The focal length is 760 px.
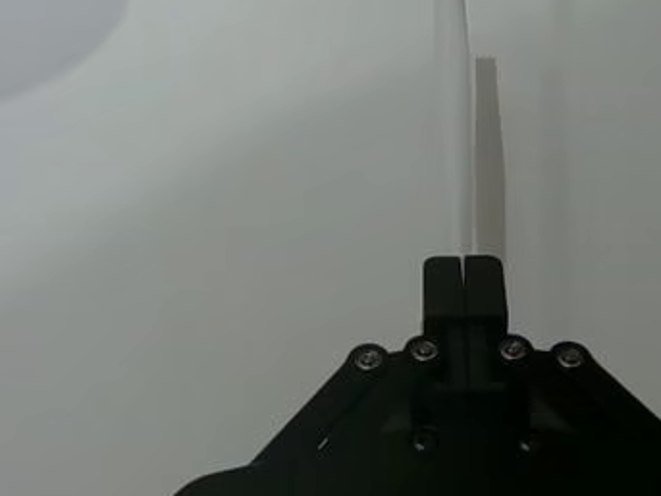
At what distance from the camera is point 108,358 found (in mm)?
223

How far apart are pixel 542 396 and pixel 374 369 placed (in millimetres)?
32

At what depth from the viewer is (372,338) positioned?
22.7 centimetres

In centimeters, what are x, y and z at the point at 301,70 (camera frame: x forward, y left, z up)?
(30.8, 1.2, 7.3)

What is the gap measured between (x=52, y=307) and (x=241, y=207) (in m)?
0.066

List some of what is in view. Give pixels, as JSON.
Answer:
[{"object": "straw", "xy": [457, 87]}]

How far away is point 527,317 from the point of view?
0.232 meters

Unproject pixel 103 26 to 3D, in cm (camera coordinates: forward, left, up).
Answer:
(31.9, 9.5, 9.3)

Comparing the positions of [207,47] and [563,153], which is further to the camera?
[207,47]

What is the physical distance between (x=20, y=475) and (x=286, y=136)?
142 mm

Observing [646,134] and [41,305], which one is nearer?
[41,305]

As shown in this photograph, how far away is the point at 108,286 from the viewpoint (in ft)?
0.787

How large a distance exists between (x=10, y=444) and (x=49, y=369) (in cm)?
2.2

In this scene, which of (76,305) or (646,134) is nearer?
(76,305)

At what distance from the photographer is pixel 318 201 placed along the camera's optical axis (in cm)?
26.5

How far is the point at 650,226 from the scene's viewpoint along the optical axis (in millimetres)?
258

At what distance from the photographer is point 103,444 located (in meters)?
0.205

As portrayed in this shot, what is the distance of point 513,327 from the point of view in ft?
0.754
